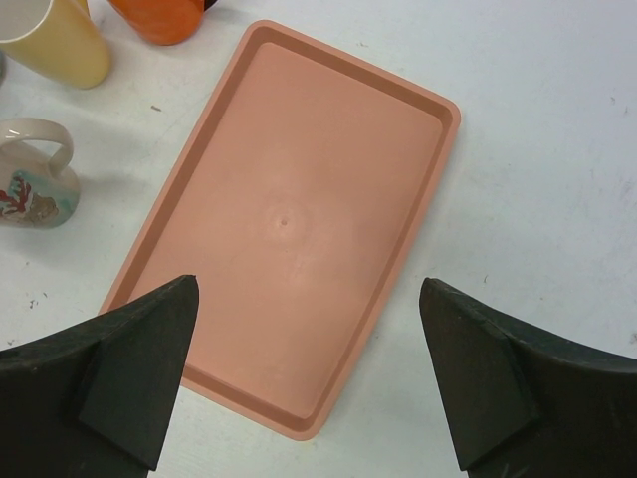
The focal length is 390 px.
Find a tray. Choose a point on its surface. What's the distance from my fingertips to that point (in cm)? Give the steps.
Where the fingertips would meet: pixel (308, 287), depth ≈ 14.9 cm
Tray: pixel (289, 219), depth ≈ 37.8 cm
Forward = object depth - fingertip depth = 37.8 - 14.9 = 22.9 cm
Right of the fingertips ≈ -2.3 cm
Down from the fingertips ≈ -3.6 cm
Distance = sqrt(forward^2 + right^2 + down^2) = sqrt(22.9^2 + (-2.3)^2 + (-3.6)^2) = 23.3 cm
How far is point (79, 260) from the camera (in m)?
0.399
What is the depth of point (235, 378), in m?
0.363
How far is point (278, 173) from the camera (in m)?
0.384
